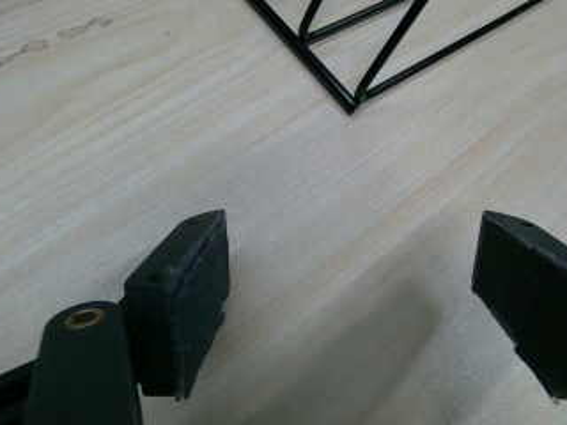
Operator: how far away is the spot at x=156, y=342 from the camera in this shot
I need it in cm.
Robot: 6.8cm
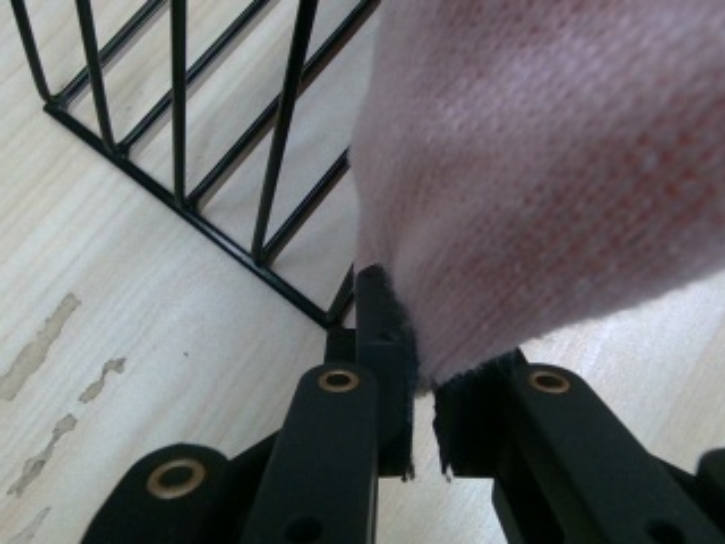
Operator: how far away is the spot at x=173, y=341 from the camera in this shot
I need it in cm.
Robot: 16.5cm
